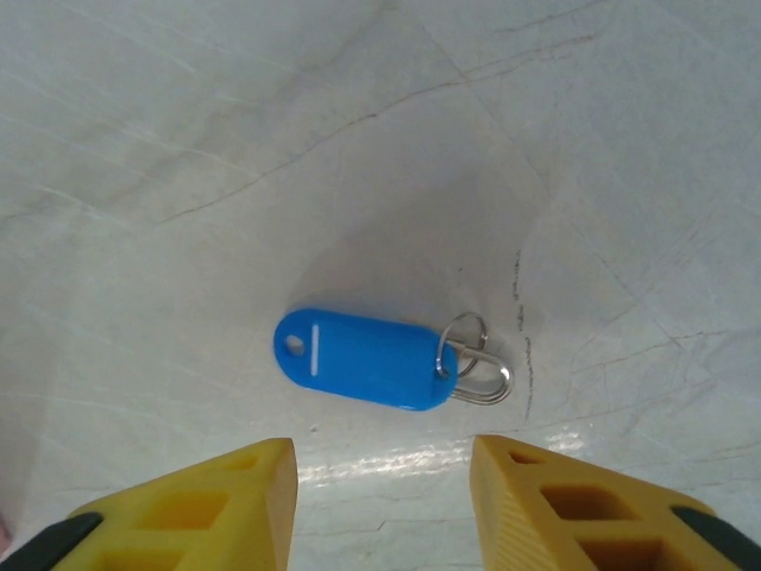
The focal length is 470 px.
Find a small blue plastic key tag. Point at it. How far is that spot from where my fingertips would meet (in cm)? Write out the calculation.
Where the fingertips would meet: pixel (382, 463), depth: about 9.3 cm
Small blue plastic key tag: pixel (363, 359), depth: about 11.9 cm
Forward = object depth - fingertip depth = 11.9 - 9.3 = 2.6 cm
Right of the fingertips: about -0.4 cm
Down from the fingertips: about -1.7 cm
Distance = sqrt(forward^2 + right^2 + down^2) = sqrt(2.6^2 + (-0.4)^2 + (-1.7)^2) = 3.1 cm
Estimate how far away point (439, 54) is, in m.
0.11
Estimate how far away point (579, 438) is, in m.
0.13
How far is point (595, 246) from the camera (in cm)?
11.4
